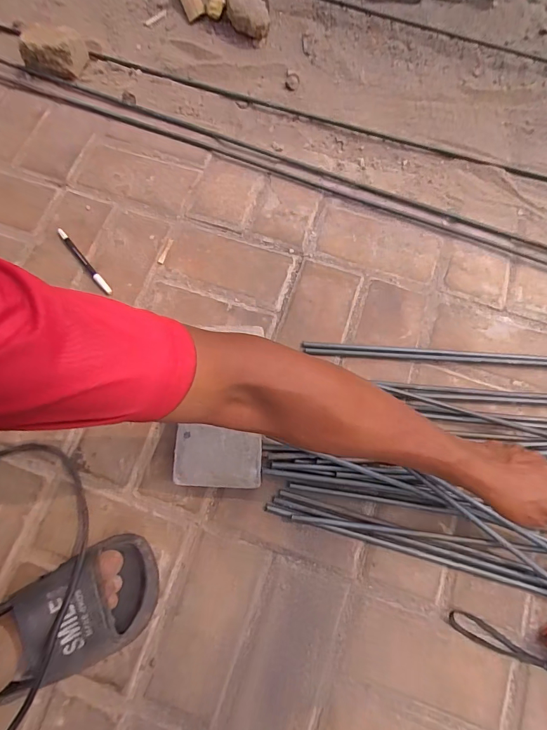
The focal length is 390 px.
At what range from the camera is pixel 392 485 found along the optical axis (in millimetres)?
511

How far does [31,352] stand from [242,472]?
32.7cm

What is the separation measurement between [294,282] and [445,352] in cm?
24.8

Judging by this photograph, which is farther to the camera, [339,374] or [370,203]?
[370,203]

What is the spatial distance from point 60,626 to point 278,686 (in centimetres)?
26.1

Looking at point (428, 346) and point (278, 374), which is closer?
point (278, 374)

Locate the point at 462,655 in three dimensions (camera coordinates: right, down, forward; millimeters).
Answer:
(227, 349, 473)

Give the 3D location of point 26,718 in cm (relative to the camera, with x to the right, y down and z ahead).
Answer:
(-28.5, 40.9, 45.6)

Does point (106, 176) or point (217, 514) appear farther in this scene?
point (106, 176)

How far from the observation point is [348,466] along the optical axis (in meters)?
0.516

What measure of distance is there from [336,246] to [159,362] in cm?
46.9

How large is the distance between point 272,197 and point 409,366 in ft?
1.172

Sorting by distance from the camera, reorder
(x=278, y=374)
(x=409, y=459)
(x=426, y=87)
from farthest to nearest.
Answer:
(x=426, y=87) → (x=409, y=459) → (x=278, y=374)

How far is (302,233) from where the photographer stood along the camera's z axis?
2.079 ft

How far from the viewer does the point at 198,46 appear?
0.750m

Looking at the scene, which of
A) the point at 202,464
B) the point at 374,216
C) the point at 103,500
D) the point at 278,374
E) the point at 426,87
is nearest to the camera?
the point at 278,374

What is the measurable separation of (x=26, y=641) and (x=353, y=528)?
1.261 ft

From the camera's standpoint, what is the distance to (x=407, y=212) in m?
0.641

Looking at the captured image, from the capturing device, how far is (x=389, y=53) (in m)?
0.723

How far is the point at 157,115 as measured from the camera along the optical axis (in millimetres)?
704

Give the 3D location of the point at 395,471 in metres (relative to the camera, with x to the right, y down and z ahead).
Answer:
(0.160, 0.140, 0.516)

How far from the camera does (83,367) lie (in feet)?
0.673

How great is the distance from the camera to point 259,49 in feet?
2.436
